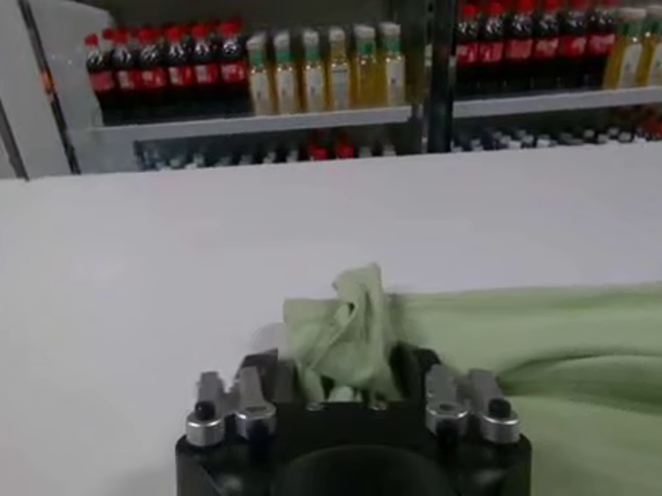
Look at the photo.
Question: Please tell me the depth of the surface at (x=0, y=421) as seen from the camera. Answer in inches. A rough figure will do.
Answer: 9 in.

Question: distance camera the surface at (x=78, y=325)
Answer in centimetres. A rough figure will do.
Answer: 30 cm.

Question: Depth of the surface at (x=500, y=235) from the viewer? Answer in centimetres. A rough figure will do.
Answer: 38 cm.

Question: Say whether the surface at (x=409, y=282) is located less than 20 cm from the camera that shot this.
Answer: No.

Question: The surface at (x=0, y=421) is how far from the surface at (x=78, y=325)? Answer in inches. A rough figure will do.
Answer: 3 in.

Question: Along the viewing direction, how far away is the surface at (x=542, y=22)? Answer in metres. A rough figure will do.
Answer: 1.19 m.

